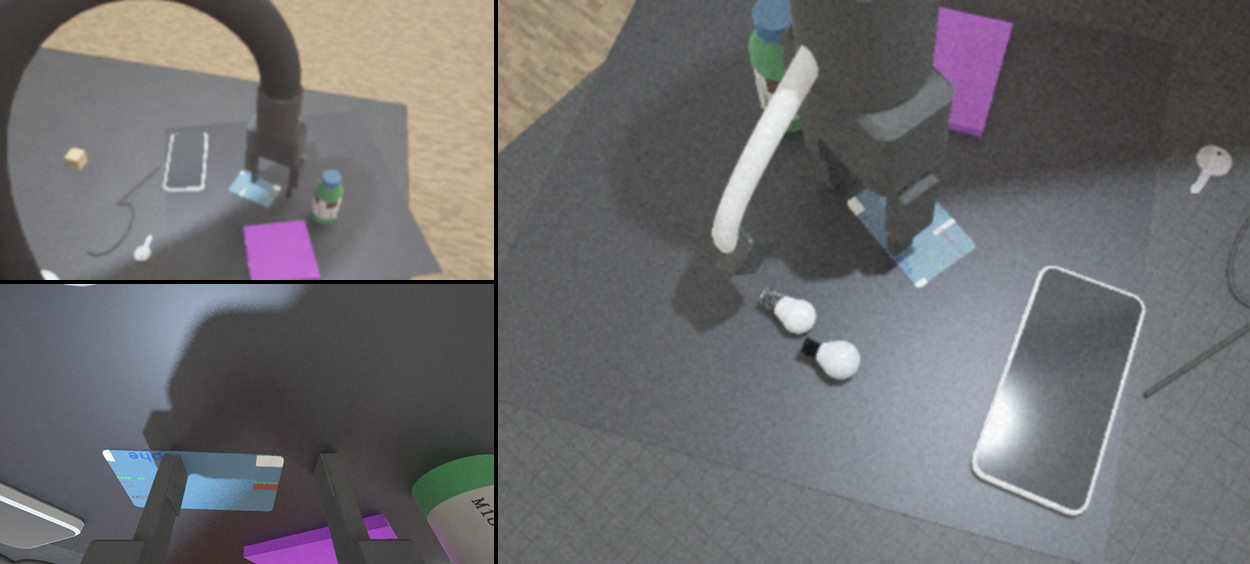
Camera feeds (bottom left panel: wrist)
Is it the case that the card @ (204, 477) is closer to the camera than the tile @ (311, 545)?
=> yes
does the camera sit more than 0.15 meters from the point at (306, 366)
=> no
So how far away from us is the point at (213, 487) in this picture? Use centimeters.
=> 12.4 centimeters
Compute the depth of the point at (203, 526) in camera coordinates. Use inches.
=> 6.2 inches
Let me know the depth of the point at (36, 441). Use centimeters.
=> 10.2 centimeters
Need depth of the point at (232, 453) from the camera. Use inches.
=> 4.1 inches
